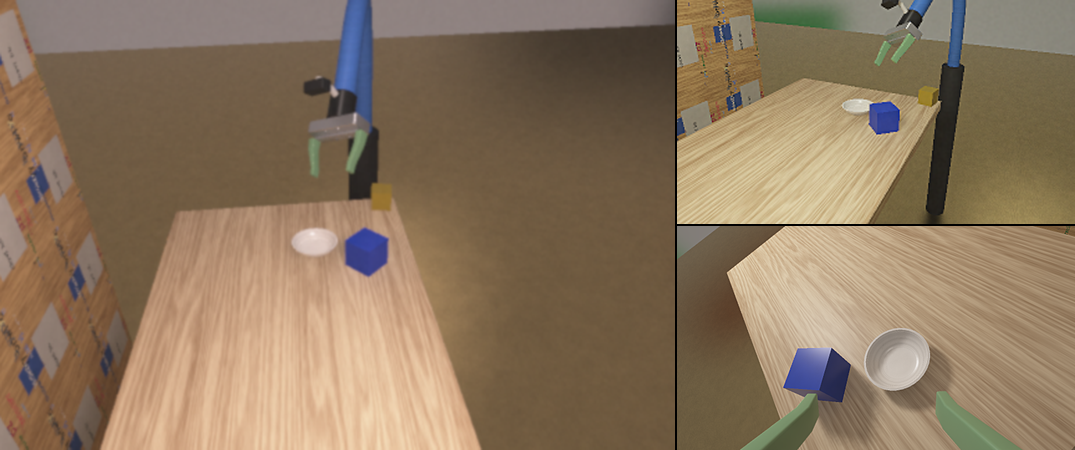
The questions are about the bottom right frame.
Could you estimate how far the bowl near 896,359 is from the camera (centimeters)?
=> 30.9 centimeters.
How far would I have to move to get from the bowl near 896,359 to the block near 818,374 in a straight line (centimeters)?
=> 11.0 centimeters.
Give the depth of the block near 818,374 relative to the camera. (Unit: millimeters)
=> 276 millimeters.
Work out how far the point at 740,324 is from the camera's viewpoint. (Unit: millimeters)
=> 1845 millimeters.
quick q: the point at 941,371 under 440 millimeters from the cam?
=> Yep.
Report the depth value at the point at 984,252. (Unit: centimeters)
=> 35.4 centimeters.
